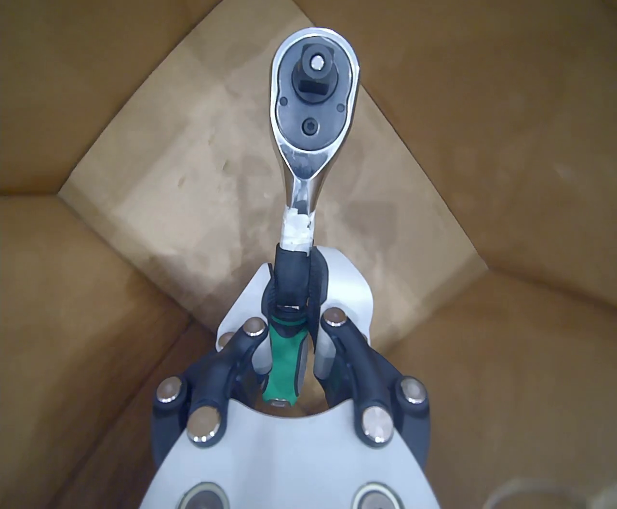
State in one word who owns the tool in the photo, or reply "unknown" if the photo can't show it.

Unknown

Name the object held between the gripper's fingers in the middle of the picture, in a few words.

A ratchet wrench

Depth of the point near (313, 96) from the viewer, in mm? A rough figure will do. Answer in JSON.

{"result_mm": 83}

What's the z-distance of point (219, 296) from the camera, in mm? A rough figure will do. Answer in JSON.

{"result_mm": 196}

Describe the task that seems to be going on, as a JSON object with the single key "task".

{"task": "gripping a ratchet wrench over a brown box, either picking it up or putting it down"}

